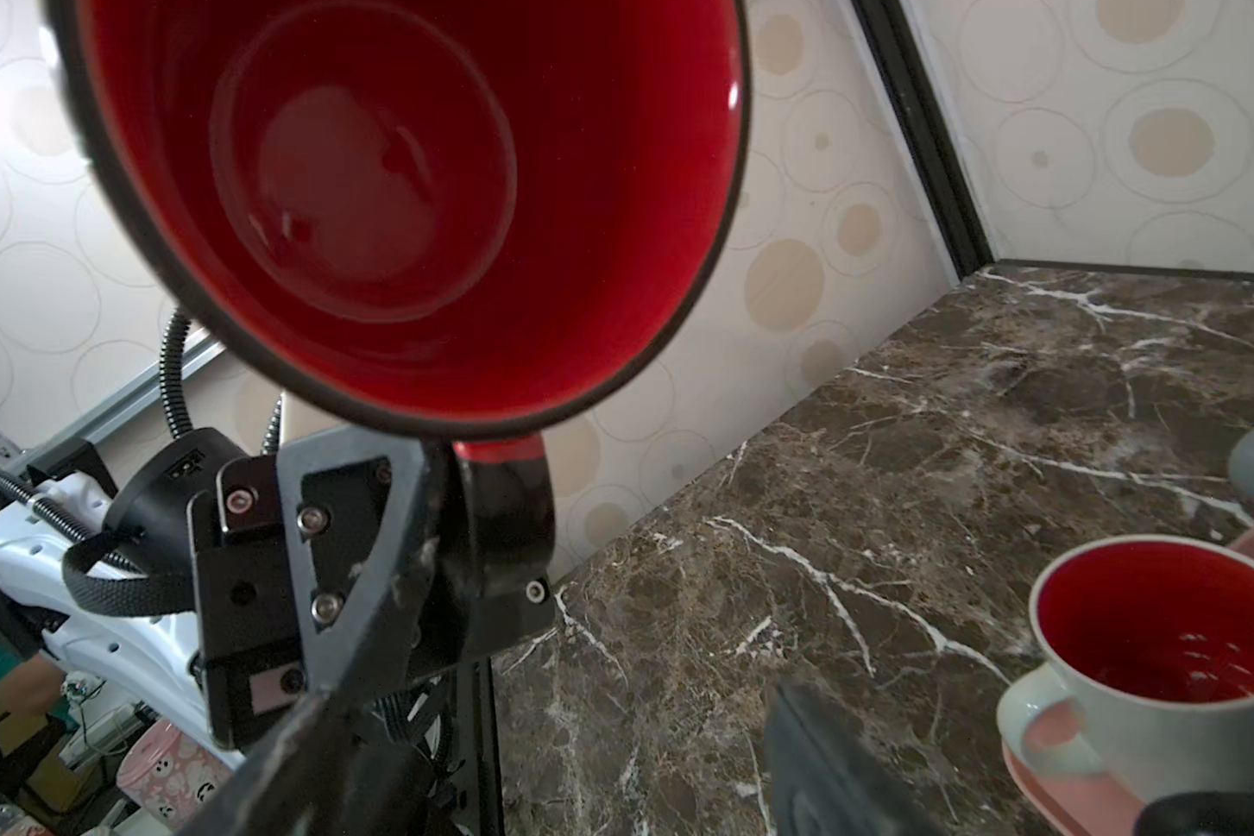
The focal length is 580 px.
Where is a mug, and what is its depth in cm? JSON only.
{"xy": [1175, 633], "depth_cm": 27.0}
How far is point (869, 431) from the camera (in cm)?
56.3
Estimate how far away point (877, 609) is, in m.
0.41
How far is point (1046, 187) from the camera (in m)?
0.60
